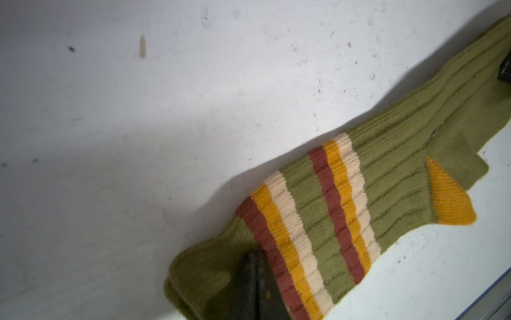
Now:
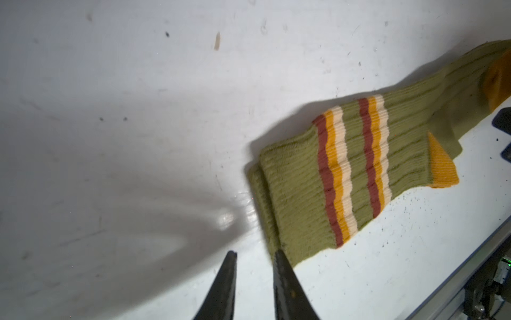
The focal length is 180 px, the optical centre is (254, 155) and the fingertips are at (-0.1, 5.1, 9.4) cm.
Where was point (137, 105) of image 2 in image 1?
[47, 143]
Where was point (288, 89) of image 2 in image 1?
[250, 92]
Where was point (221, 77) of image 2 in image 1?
[153, 91]
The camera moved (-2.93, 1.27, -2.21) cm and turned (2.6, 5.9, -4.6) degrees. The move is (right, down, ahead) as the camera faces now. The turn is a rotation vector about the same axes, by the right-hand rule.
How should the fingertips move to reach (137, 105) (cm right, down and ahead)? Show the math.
Same point in image 1: (47, 143)
Lens distortion: small
Without the rotation = (47, 143) rotated by (-2.6, -5.9, 4.6) degrees = (1, 130)
Disparity in x = 1 - 137 = -136 px
Pixels from centre = 1 - 254 = -253 px
Depth = (focal length * move right - pixels from centre * move ahead) / disparity = (180 * (-2.93) - (-253) * (-2.21)) / (-136) = (-527.4 - 559.13) / (-136) = -1086.53 / (-136) = 8.0 cm
Right of the camera = (x - centre x) * depth / focal length = (137 - 254) * 8.0 / 180 = -5.2 cm
Down from the camera = (y - centre y) * depth / focal length = (105 - 155) * 8.0 / 180 = -2.2 cm
Offset = (right, down, depth) - fingertips = (-5.2, -2.2, 8.0) - (-0.1, 5.1, 9.4) = (-5.1, -7.3, -1.4) cm
Between the fingers? no
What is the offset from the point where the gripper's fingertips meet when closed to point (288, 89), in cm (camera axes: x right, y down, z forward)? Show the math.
Same point in image 1: (250, 92)
Lens distortion: small
Without the rotation = (250, 92) rotated by (-2.6, -5.9, 4.6) degrees = (236, 100)
Disparity in x = 236 - 288 = -52 px
Pixels from centre = 236 - 254 = -18 px
Depth = (focal length * move right - pixels from centre * move ahead) / disparity = (180 * (-2.93) - (-18) * (-2.21)) / (-52) = (-527.4 - 39.78) / (-52) = -567.18 / (-52) = 10.9 cm
Right of the camera ≈ 2.1 cm
Down from the camera ≈ -3.8 cm
Offset = (right, down, depth) - fingertips = (2.1, -3.8, 10.9) - (-0.1, 5.1, 9.4) = (2.2, -8.9, 1.5) cm
Between the fingers? no
